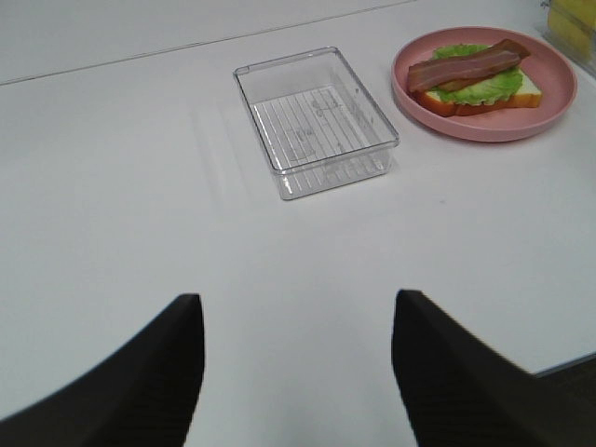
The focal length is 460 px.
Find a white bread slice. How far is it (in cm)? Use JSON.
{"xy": [528, 97], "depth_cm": 53.5}
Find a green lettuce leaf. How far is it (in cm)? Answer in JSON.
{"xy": [495, 88], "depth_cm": 53.5}
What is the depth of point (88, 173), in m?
0.518
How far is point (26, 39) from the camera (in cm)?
72.4
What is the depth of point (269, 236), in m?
0.447
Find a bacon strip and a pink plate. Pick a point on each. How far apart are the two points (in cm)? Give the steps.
Bacon strip: pixel (501, 56), depth: about 55.7 cm
Pink plate: pixel (547, 67), depth: about 57.0 cm
Difference in the image plane: about 6.2 cm
Depth difference = 57.0 - 55.7 = 1.3 cm
Total distance = sqrt(difference in the image plane^2 + depth difference^2) = sqrt(6.2^2 + 1.3^2) = 6.3 cm
